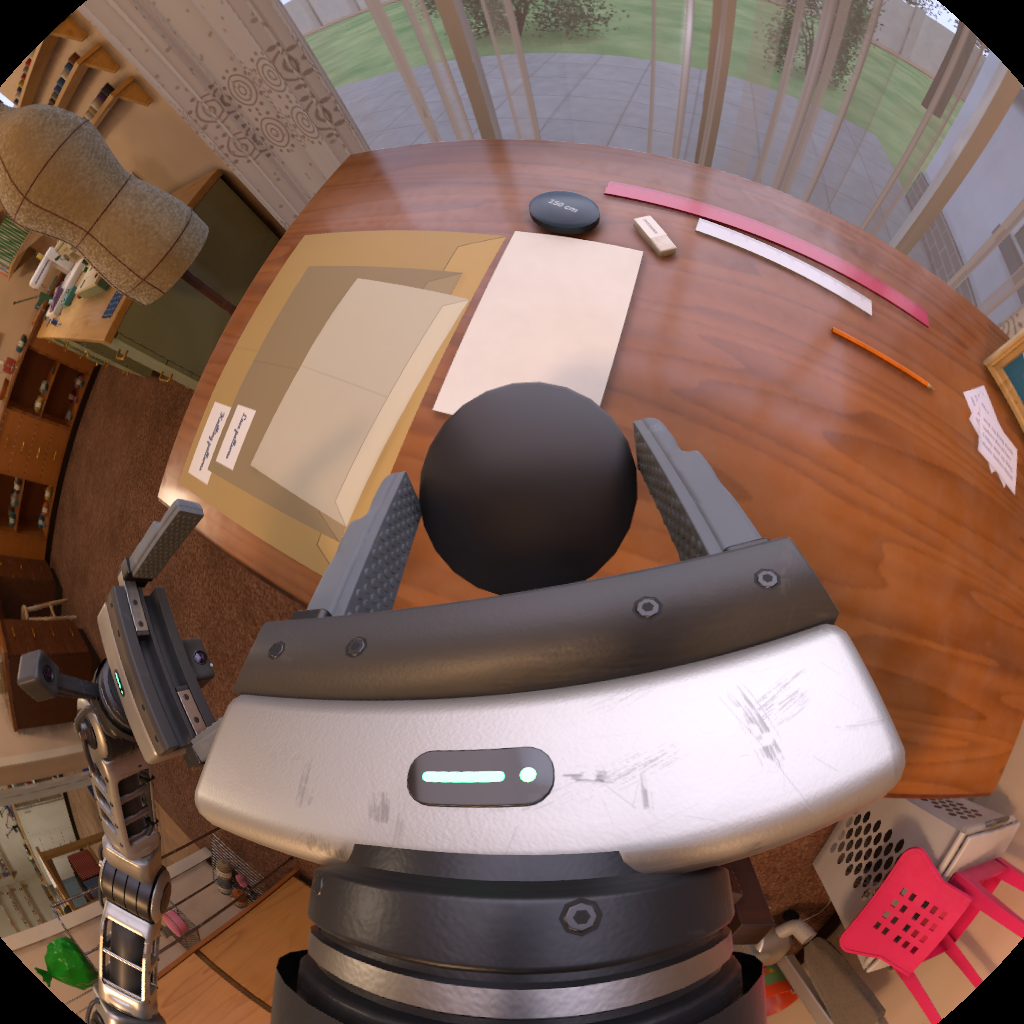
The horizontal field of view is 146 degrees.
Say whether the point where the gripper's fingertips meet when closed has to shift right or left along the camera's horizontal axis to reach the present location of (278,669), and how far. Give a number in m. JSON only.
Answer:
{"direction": "left", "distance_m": 0.049}

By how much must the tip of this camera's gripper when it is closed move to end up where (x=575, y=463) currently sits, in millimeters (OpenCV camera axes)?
(20, -1, -7)

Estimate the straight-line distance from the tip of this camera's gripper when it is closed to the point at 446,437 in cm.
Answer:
3.2

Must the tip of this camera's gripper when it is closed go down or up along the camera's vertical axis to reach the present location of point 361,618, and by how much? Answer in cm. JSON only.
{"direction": "down", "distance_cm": 3.8}

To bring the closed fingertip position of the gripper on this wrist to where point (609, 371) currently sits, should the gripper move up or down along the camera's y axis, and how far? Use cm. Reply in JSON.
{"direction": "up", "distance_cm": 11.1}

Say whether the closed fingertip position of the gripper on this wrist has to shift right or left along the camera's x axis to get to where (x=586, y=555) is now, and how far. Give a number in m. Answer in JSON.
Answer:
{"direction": "right", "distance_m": 0.023}

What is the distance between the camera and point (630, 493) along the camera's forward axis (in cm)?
13.9

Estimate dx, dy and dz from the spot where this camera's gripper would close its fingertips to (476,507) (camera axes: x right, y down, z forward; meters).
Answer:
(-0.017, 0.015, -0.003)

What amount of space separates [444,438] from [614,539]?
0.076m

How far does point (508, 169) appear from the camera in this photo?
419 millimetres

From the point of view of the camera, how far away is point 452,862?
0.098ft

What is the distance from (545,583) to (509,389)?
76 mm

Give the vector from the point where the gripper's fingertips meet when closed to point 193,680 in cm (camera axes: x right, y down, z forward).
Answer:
(-21.4, 12.8, 3.8)

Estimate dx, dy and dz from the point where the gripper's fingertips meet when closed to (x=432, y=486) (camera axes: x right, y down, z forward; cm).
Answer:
(-3.5, 0.7, 0.2)

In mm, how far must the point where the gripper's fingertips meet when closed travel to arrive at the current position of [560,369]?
233

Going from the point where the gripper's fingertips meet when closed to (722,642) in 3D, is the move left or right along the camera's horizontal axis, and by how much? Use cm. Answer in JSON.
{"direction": "right", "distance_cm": 2.6}

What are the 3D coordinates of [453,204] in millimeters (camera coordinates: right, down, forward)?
(-78, -411, 422)

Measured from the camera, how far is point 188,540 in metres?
1.391

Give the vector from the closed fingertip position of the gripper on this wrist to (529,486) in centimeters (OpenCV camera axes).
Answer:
(0.3, 0.8, -0.5)

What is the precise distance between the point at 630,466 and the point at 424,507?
0.079 meters
